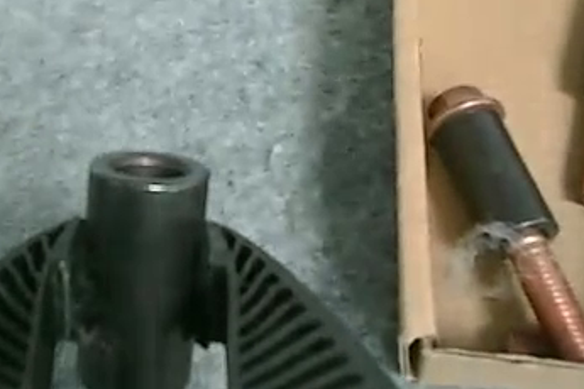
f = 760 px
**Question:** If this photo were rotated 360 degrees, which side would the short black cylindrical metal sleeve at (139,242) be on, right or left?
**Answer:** left

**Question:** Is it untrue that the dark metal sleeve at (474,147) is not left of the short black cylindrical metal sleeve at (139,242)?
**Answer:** no

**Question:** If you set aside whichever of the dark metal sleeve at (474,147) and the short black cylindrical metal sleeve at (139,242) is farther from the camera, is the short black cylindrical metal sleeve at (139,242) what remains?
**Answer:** yes

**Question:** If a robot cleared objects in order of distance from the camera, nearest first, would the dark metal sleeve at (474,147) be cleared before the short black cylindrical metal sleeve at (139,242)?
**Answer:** no

